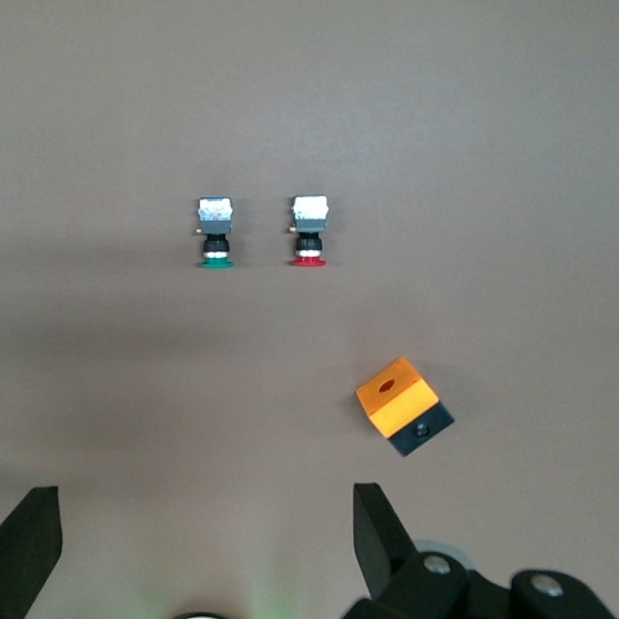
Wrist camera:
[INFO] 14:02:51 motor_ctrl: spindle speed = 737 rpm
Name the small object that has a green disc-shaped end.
A push-button switch
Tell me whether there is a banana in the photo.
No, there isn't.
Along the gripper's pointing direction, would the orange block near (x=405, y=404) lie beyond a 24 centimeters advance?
yes
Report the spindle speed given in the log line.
The spindle speed is 737 rpm.
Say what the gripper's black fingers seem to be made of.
They seem to be made of black plastic.
